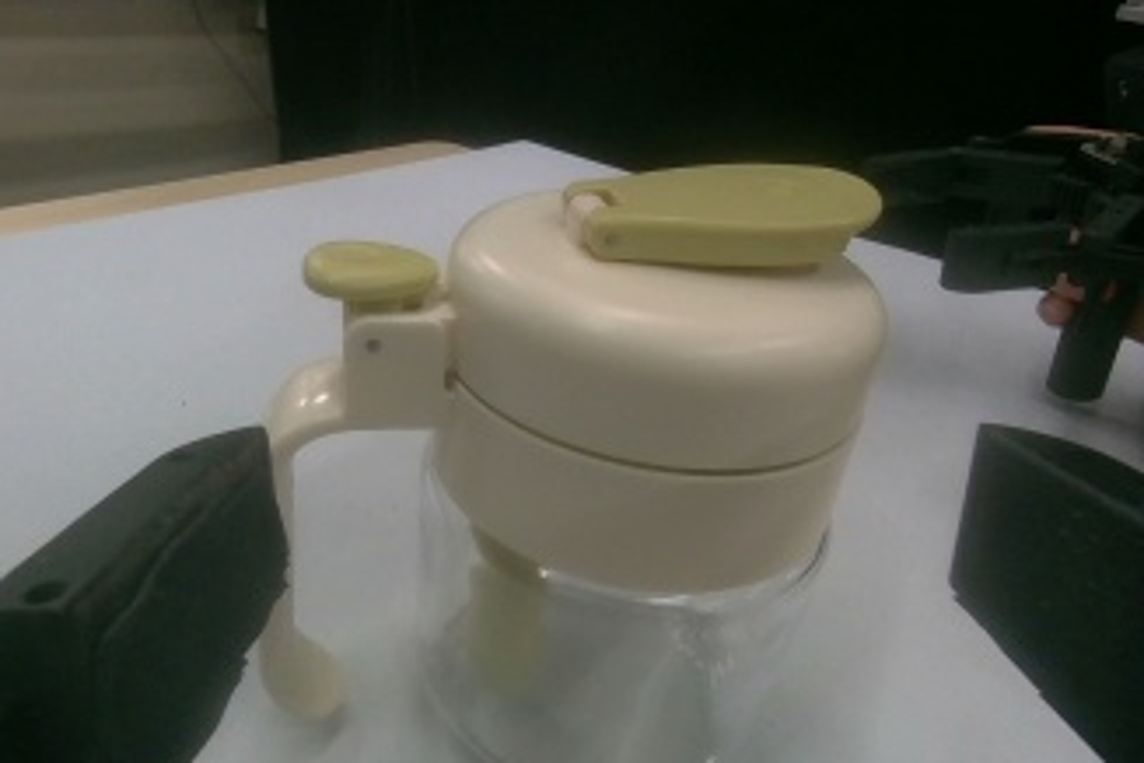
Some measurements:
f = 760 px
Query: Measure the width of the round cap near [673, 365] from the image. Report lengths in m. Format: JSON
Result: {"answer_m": 0.040}
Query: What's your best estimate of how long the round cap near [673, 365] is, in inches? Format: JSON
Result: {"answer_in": 2.7}
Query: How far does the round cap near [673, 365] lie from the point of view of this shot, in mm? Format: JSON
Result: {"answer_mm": 108}
